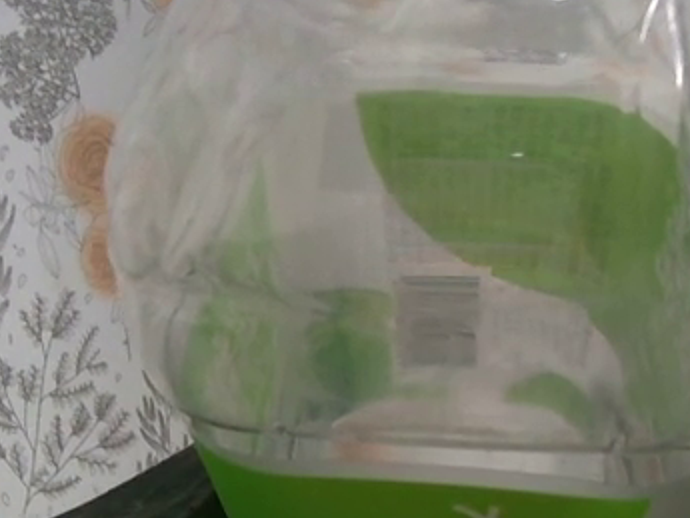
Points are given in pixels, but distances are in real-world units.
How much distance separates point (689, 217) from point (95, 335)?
0.260 m

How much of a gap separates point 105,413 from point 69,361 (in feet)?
0.095

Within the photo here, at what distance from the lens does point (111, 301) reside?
362 mm

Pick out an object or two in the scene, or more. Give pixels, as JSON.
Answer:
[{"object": "green-labelled bottle", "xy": [461, 313]}]

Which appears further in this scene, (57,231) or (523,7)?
(57,231)

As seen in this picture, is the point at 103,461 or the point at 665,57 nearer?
the point at 665,57

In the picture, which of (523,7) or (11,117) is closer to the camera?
(523,7)

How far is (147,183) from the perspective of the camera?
1.141ft

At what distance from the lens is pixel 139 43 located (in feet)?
1.113

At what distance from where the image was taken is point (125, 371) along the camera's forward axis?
1.197 ft

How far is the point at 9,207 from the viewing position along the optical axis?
0.378 meters

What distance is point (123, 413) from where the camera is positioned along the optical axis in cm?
36.9

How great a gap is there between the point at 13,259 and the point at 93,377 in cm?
6.6

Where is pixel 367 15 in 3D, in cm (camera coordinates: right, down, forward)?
(1.0, -9.7, 31.9)

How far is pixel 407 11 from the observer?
31.3 centimetres

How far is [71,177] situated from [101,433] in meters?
0.117

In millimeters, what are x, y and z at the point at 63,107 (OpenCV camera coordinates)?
(-120, -65, 359)

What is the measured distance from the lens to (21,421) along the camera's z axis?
15.47 inches
